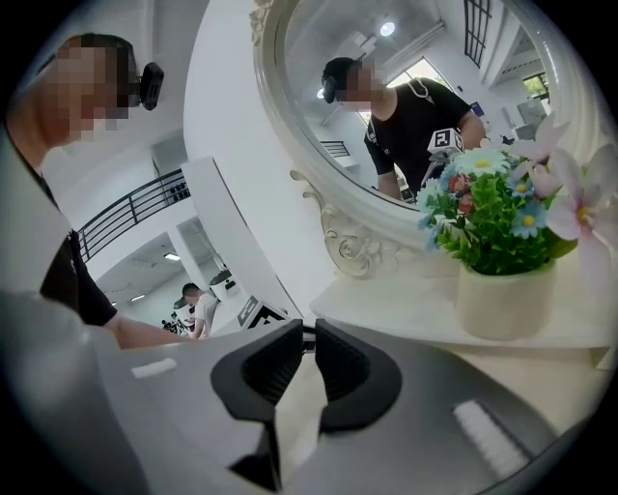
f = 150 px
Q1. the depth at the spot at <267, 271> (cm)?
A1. Maybe 103.3 cm.

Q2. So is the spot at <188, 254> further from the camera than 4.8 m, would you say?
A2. No.

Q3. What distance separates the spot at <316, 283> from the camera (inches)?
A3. 24.9 in from the camera.

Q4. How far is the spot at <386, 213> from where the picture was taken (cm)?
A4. The depth is 23.1 cm.

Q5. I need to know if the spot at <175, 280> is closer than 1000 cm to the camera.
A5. Yes.

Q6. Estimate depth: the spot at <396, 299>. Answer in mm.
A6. Roughly 239 mm from the viewpoint.

